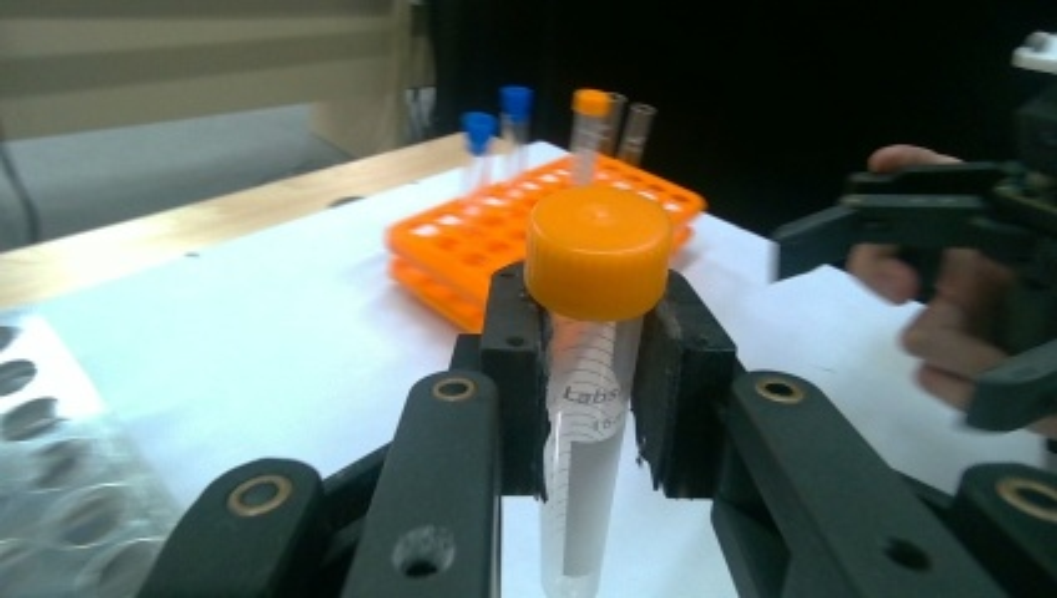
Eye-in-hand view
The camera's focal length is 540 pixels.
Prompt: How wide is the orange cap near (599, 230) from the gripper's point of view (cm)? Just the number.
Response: 2.3

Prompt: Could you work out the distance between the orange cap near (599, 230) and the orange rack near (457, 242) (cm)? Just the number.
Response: 26.1

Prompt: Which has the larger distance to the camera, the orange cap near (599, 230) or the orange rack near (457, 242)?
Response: orange rack

